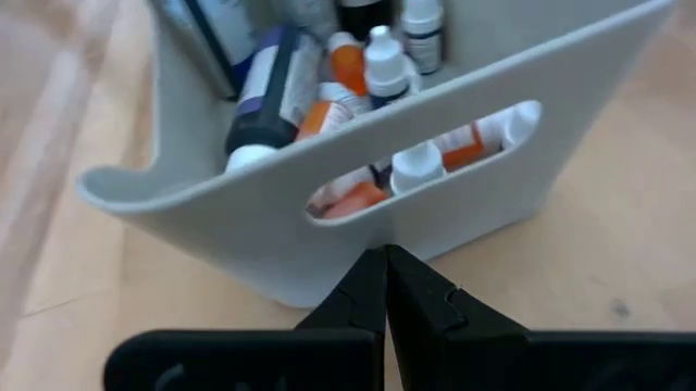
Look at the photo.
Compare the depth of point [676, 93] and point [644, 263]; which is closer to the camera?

Point [644, 263] is in front.

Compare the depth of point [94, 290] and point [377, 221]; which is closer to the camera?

Point [377, 221] is in front.

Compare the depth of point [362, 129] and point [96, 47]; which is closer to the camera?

Point [362, 129] is in front.

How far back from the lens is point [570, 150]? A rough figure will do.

107 millimeters or so.

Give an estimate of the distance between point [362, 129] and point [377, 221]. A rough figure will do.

Just about 36 millimeters.

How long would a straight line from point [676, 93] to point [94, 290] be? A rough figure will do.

Roughly 281 millimeters in a straight line.

